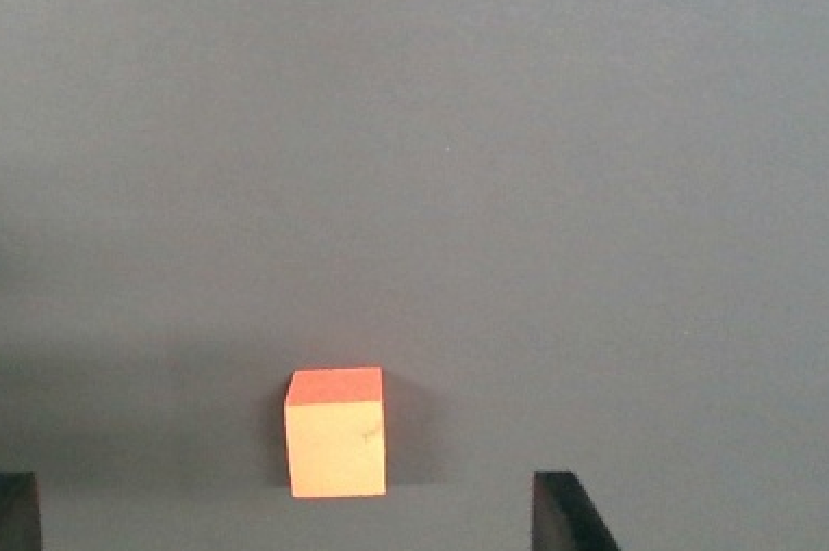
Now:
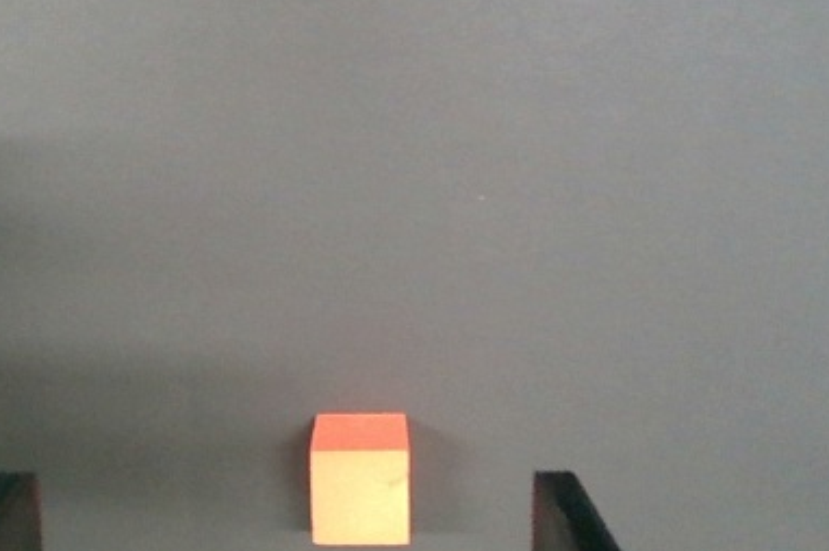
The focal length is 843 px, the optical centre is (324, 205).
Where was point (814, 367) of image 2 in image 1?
[789, 307]
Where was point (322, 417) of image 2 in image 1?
[298, 373]
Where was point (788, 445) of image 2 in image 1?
[765, 386]
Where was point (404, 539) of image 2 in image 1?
[381, 489]
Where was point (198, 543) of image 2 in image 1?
[184, 502]
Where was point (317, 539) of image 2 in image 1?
[296, 492]
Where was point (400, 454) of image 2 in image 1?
[375, 406]
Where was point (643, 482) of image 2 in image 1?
[621, 428]
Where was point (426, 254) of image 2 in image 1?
[394, 209]
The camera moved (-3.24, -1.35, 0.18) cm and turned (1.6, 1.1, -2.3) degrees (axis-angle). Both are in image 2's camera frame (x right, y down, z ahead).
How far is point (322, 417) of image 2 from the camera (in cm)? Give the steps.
In image 1: (298, 373)
Lens distortion: small
Without the rotation = (298, 373) rotated by (-1.6, -1.1, 2.3) degrees = (274, 396)
Disparity in x = 274 − 322 = -48 px
Pixels from centre = 274 − 324 = -50 px
Depth = (focal length × move right − pixels from centre × move ahead) / disparity = (843 × (-3.24) − (-50) × 0.18) / (-48) = (-2731.32 − (-9)) / (-48) = -2722.32 / (-48) = 56.7 cm
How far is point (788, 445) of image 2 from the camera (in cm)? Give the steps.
In image 1: (765, 386)
Lens distortion: small
Without the rotation = (765, 386) rotated by (-1.6, -1.1, 2.3) degrees = (739, 426)
Disparity in x = 739 − 788 = -49 px
Pixels from centre = 739 − 324 = 415 px
Depth = (focal length × move right − pixels from centre × move ahead) / disparity = (843 × (-3.24) − 415 × 0.18) / (-49) = (-2731.32 − 74.7) / (-49) = -2806.02 / (-49) = 57.3 cm
